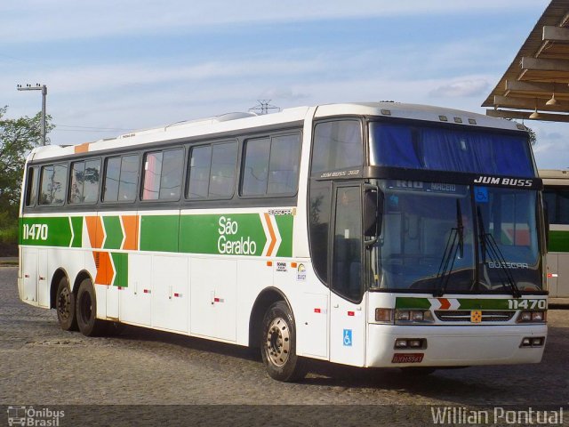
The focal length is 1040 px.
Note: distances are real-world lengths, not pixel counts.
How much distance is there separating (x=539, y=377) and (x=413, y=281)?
3170 millimetres

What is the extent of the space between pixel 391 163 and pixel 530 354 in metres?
2.63

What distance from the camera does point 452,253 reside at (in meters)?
11.1

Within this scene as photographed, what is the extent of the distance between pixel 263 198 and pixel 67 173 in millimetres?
7261

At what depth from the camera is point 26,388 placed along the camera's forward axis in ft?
36.9

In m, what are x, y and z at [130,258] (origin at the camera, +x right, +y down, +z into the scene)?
(-2.43, 0.71, 16.42)

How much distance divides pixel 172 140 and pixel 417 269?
591 cm

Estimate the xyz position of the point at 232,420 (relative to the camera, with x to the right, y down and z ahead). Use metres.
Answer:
(-0.47, 1.88, 9.45)

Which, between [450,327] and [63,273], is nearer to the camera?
[450,327]

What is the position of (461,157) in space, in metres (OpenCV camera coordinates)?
(1.99, -0.63, 11.66)

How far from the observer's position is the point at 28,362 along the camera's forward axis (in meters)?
13.5

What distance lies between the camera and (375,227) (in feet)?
35.1

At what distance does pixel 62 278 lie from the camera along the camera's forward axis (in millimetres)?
18781

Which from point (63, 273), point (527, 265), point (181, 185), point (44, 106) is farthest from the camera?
point (44, 106)

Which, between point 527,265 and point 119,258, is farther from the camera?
point 119,258

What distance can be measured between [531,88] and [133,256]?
1317cm

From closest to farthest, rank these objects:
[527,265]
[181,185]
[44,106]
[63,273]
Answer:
[527,265], [181,185], [63,273], [44,106]

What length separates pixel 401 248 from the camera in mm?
10875

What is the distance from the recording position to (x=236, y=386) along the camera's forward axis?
11.7m

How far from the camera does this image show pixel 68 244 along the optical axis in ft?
61.1

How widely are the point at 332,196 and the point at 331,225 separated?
0.33m

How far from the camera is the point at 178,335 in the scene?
1802cm
